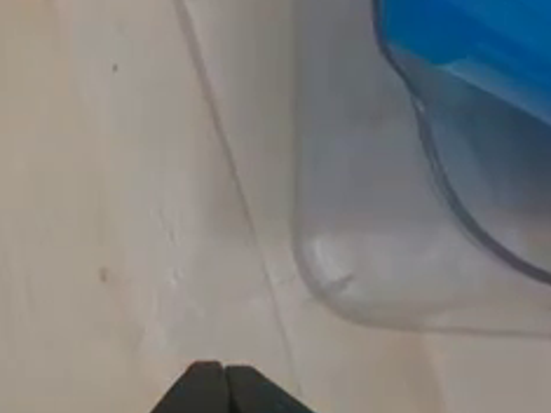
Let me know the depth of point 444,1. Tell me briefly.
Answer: It's roughly 170 mm from the lens.
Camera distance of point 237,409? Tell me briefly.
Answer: Its depth is about 87 mm.
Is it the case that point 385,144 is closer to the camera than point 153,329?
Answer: No
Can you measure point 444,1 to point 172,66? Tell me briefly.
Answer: That's roughly 110 mm.
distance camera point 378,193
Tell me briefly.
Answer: Estimated at 262 mm.
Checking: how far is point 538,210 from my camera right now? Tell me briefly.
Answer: Approximately 278 mm.
